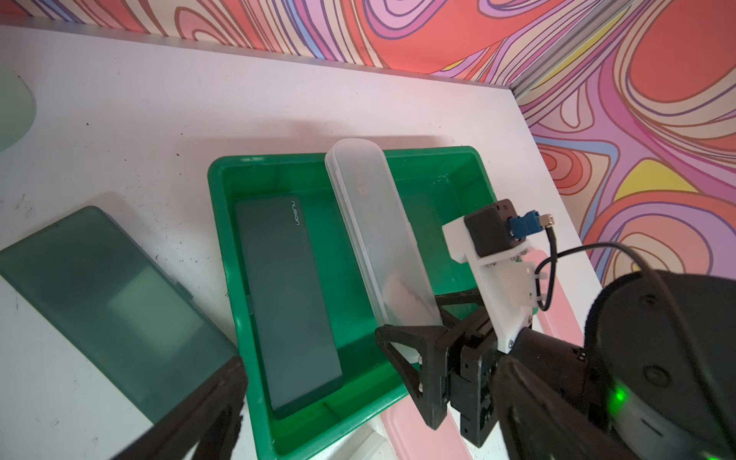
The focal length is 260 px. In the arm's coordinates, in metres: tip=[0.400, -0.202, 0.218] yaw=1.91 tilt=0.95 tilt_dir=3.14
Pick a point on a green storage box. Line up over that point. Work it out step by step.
Green storage box: at (441, 178)
Where the gripper would land: (290, 354)
Gap right in the image ≈ 0.223 m
Gap up in the image ≈ 0.250 m
Image right, in the arm's axes = (cos(yaw), sin(yaw)) = (cos(1.91), sin(1.91)) = (-0.333, 0.943)
Image up, in the arm's axes = (-sin(yaw), cos(yaw)) = (-0.943, -0.333)
Move = gap right × image right + gap up × image up = 0.223 × (-0.333, 0.943) + 0.250 × (-0.943, -0.333) = (-0.310, 0.127) m
Target = tip + move = (0.400, -0.202) + (-0.310, 0.127) = (0.090, -0.075) m
Length of the move = √((-0.310)² + 0.127²) = 0.335 m
Lined up to begin with (within 0.02 m)? 0.335 ≥ 0.02, so no
